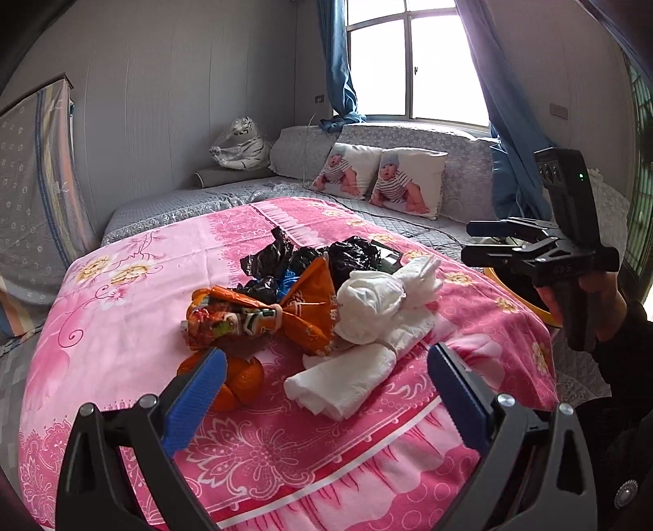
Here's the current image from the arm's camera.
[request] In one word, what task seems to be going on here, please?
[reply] Tidying
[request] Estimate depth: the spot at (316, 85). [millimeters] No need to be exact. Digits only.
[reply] 2016
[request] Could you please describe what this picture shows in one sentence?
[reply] A gripper with blue pads reaches toward a pile of orange, black and white crumpled items on a pink floral cover, while a hand holds a black device on the right and a window lets in light behind.
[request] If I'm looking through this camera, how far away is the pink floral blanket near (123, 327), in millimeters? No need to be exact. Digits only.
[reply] 241
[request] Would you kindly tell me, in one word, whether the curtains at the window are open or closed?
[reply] Open
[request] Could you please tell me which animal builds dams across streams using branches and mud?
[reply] Beavers build dams across streams using branches and mud.
